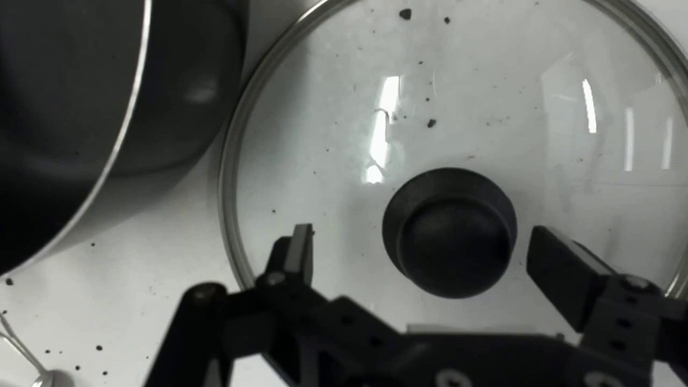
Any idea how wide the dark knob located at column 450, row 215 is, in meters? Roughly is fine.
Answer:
Around 0.06 m across.
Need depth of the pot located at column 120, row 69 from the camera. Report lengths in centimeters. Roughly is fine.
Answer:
I'd say 22 cm.
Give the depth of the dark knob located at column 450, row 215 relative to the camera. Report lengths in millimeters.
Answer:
The dark knob located at column 450, row 215 sits about 167 mm away.
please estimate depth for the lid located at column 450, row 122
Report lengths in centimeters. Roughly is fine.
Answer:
About 20 cm from the camera.
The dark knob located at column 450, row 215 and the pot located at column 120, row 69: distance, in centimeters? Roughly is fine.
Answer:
Close to 19 cm.
